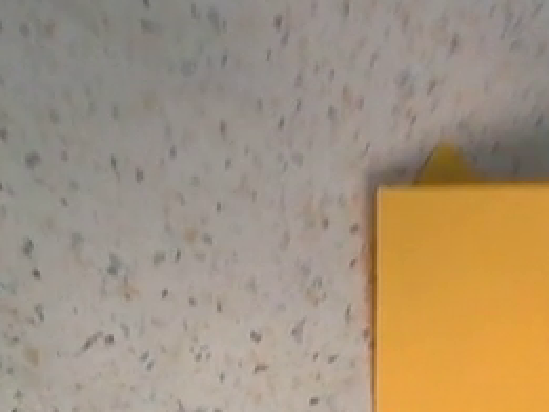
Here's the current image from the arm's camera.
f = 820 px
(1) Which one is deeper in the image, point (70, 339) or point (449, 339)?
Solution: Point (449, 339)
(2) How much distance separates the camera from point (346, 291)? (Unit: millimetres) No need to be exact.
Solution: 210 mm
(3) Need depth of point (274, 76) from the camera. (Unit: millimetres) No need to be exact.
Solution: 198 mm
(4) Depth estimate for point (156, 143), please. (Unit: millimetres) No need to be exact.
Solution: 184 mm
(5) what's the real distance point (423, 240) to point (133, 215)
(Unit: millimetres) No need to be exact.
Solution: 75 mm
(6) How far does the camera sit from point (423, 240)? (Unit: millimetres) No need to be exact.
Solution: 211 mm
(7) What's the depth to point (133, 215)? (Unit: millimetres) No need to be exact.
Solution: 182 mm
